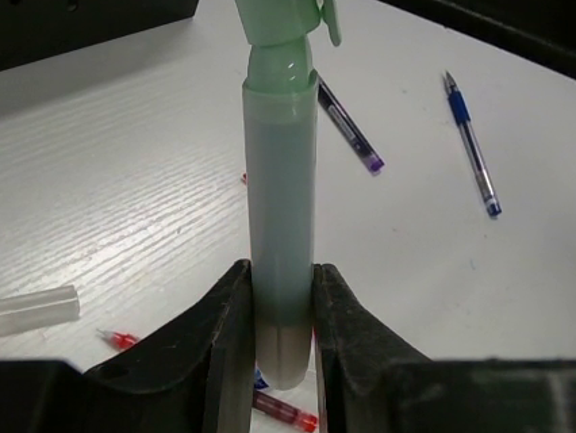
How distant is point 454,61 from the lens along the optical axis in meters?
0.476

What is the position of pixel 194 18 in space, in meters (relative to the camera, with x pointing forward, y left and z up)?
(0.380, 0.067, 0.142)

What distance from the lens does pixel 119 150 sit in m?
0.313

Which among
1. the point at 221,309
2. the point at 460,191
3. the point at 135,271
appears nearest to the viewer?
the point at 221,309

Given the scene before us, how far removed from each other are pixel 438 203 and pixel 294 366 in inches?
13.21

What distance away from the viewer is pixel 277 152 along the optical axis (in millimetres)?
102

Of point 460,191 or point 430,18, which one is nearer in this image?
point 430,18

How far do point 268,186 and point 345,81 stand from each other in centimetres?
32.3

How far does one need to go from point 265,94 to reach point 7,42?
0.829 ft

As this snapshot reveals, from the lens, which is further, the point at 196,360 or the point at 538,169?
the point at 538,169

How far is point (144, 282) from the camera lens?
286mm

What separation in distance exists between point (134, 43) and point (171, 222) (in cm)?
12.9

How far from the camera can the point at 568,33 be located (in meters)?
0.079

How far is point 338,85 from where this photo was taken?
405 millimetres

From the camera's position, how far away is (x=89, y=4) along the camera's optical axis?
30.3cm

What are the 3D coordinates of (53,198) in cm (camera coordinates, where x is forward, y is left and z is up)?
(28.7, 12.6, 1.0)

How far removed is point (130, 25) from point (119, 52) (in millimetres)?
19

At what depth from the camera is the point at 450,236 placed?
38.3 cm

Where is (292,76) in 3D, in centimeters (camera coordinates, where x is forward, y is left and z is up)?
(9.5, -0.1, 2.5)

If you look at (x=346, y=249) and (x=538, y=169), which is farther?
(x=538, y=169)

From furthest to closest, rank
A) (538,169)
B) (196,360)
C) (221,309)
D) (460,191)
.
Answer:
(538,169) → (460,191) → (221,309) → (196,360)

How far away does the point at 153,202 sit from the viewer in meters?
0.308

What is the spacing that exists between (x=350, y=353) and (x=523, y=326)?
0.336m
